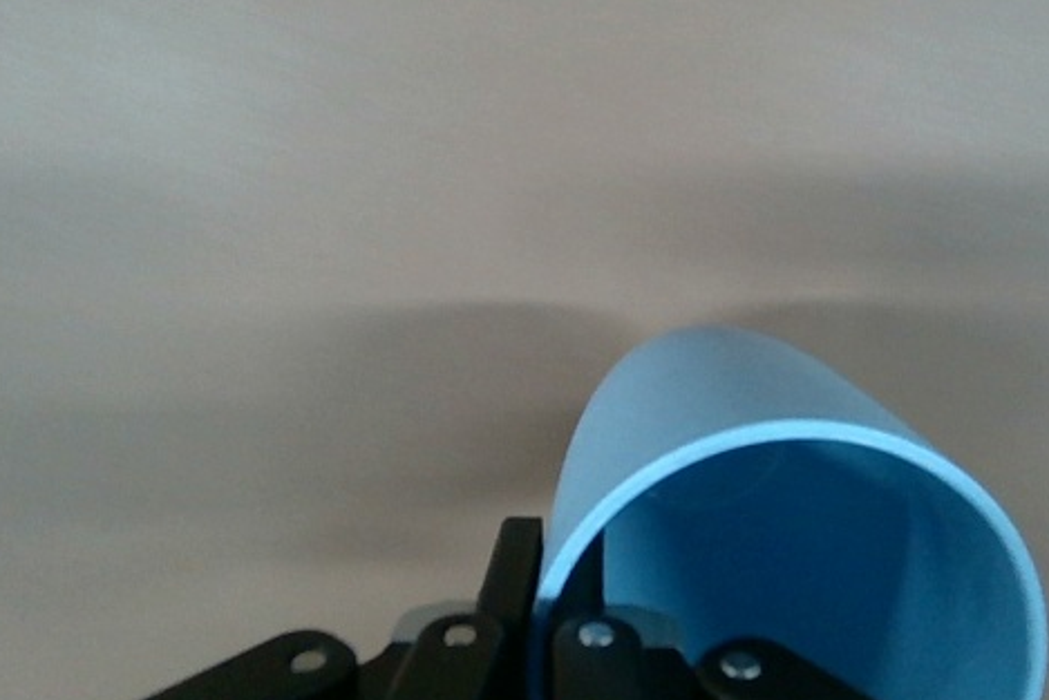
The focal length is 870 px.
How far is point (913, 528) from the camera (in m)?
0.183
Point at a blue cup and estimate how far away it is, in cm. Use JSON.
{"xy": [759, 502], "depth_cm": 24.9}
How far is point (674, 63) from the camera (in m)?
0.258
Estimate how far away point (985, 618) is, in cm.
15.1
